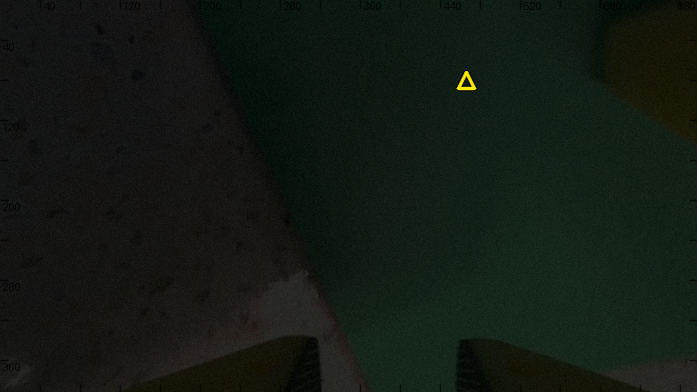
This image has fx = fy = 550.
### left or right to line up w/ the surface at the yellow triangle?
Right

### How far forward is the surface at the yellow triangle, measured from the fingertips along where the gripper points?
Approx. 0.044 m

